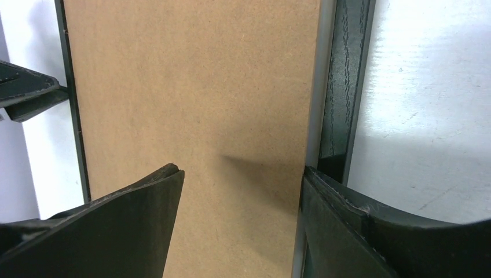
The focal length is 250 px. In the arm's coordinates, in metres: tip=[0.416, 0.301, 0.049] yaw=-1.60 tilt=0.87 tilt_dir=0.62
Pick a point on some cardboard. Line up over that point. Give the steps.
Cardboard: pixel (193, 69)
Spot straight below the gripper: (253, 162)
Offset right in the image ≈ -0.052 m
Offset up in the image ≈ 0.061 m
Image right, in the arm's axes = (cos(yaw), sin(yaw)) = (cos(-1.60), sin(-1.60)) = (-0.029, -1.000)
Image up, in the arm's axes = (-sin(yaw), cos(yaw)) = (1.000, -0.029)
Move = offset right × image right + offset up × image up = -0.052 × (-0.029, -1.000) + 0.061 × (1.000, -0.029) = (0.063, 0.050) m
New position = tip + move = (0.416, 0.301) + (0.063, 0.050) = (0.479, 0.351) m
Length of the move = √(0.063² + 0.050²) = 0.080 m
Lined up to begin with (within 0.02 m)? 0.080 ≥ 0.02, so no
